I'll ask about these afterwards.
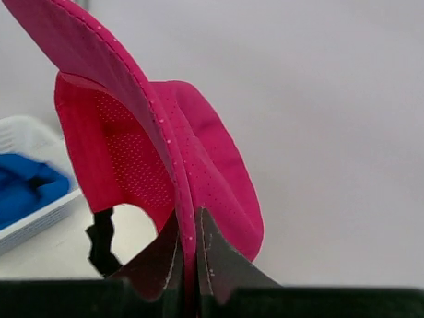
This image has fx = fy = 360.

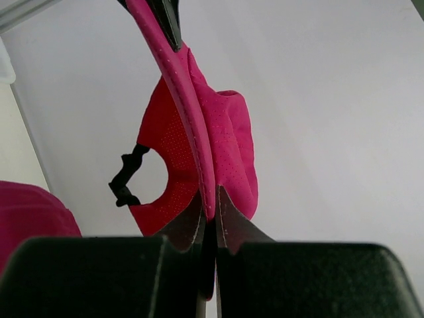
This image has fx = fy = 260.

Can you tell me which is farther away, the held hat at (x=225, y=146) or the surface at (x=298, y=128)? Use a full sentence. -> Depth comparison of the held hat at (x=225, y=146) and the surface at (x=298, y=128): the farther is the surface at (x=298, y=128).
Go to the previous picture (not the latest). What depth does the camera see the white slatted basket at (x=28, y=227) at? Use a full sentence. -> From where the picture was taken, the white slatted basket at (x=28, y=227) is about 0.604 m away.
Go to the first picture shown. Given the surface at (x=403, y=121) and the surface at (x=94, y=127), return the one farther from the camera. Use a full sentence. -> Between the surface at (x=403, y=121) and the surface at (x=94, y=127), the more distant from the lens is the surface at (x=403, y=121).
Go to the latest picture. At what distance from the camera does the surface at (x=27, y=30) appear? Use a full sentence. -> The camera sees the surface at (x=27, y=30) at a depth of 0.674 m.
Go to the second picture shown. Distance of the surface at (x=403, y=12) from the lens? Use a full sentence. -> The range from the camera to the surface at (x=403, y=12) is 0.573 m.
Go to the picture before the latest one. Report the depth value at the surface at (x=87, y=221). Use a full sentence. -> Along the camera's viewing axis, the surface at (x=87, y=221) is 0.727 m out.
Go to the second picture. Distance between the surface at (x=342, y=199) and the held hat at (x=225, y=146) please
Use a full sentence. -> distance from the surface at (x=342, y=199) to the held hat at (x=225, y=146) is roughly 0.484 m
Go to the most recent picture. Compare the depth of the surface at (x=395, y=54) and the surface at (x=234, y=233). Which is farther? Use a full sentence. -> Of the two, the surface at (x=395, y=54) and the surface at (x=234, y=233), the farther is the surface at (x=395, y=54).
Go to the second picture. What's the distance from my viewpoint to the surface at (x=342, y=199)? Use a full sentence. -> The distance from the camera to the surface at (x=342, y=199) comes out to 0.558 m.
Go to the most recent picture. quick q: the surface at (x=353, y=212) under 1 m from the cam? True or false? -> true
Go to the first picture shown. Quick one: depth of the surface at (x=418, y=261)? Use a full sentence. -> The z-distance from the camera to the surface at (x=418, y=261) is 0.509 m.
